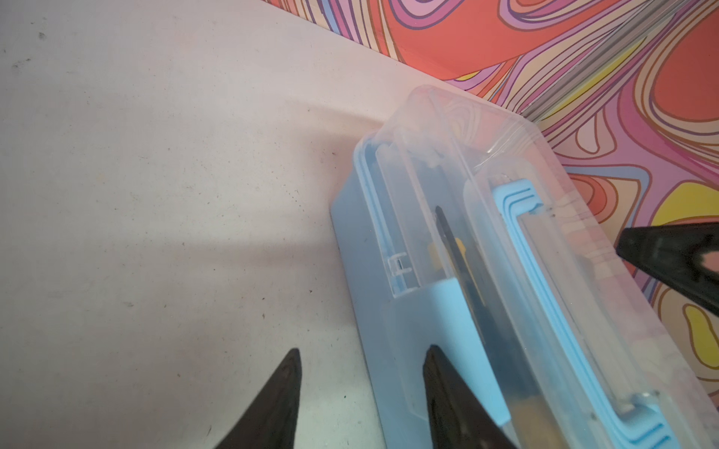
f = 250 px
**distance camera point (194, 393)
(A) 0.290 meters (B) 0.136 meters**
B

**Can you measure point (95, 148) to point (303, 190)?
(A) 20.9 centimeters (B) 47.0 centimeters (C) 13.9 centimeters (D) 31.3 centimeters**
C

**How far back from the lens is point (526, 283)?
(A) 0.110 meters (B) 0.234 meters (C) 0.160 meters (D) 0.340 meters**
A

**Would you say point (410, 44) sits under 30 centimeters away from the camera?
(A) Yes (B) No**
B

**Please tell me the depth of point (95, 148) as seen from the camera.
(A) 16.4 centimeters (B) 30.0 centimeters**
A

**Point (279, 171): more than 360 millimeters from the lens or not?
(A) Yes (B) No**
B

